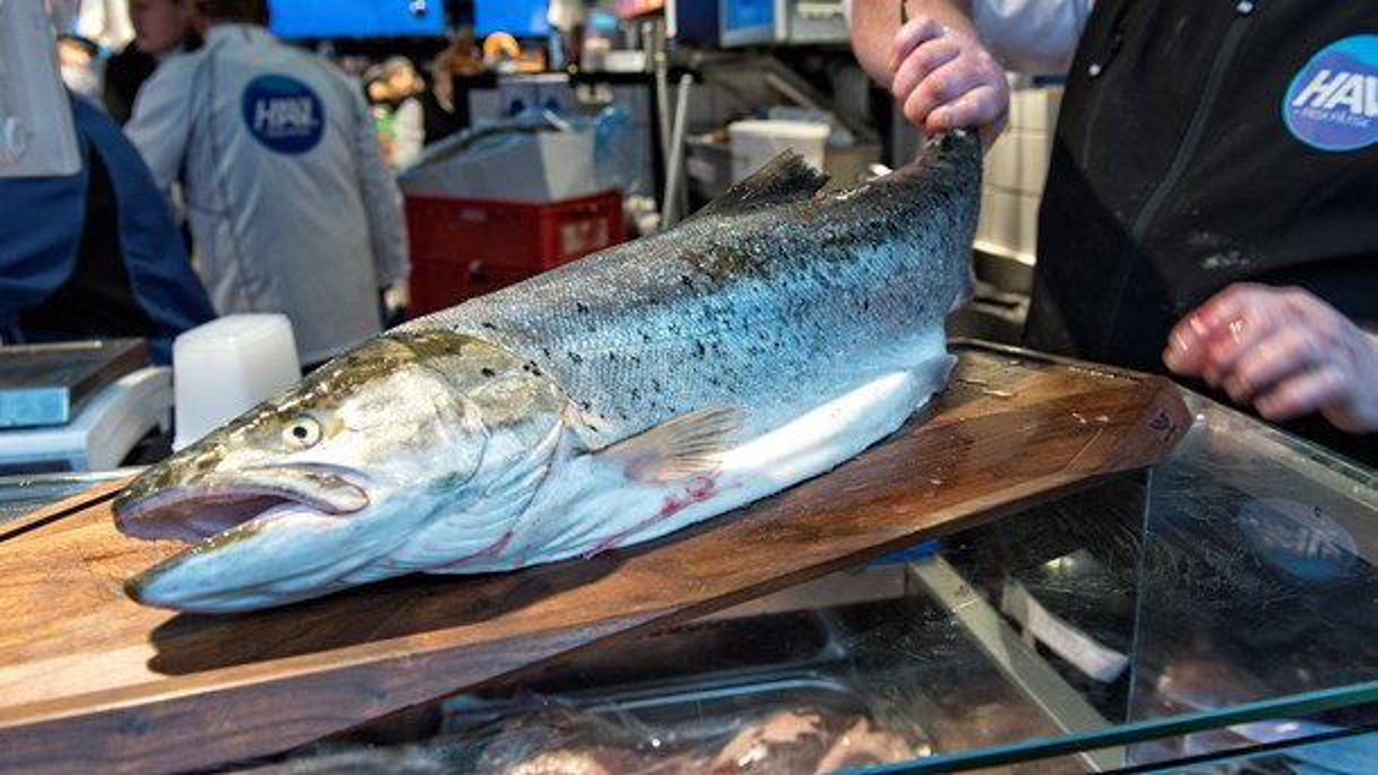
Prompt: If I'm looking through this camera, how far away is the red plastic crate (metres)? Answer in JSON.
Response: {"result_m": 3.31}

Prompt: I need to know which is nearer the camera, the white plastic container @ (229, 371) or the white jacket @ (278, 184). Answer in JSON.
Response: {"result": "white plastic container"}

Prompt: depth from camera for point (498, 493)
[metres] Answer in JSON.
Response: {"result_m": 1.05}

